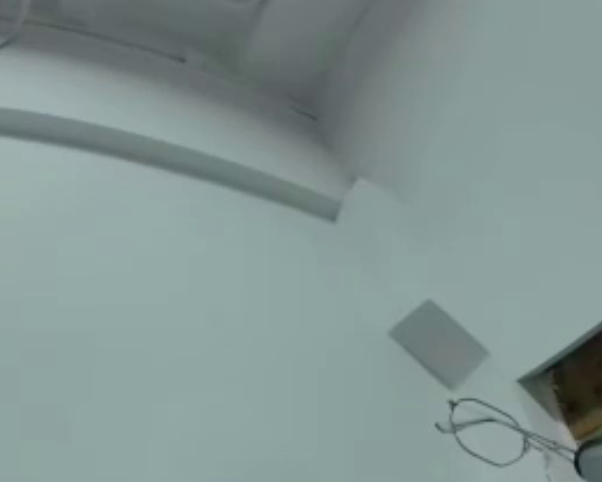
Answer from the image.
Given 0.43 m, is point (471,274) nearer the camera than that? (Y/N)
N
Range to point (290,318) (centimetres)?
69.7 cm
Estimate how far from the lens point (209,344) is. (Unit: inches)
21.2 in
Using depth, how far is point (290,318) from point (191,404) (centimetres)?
30.3 cm
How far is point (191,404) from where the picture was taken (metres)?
0.435 m
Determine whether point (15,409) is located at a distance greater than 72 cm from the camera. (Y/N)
N
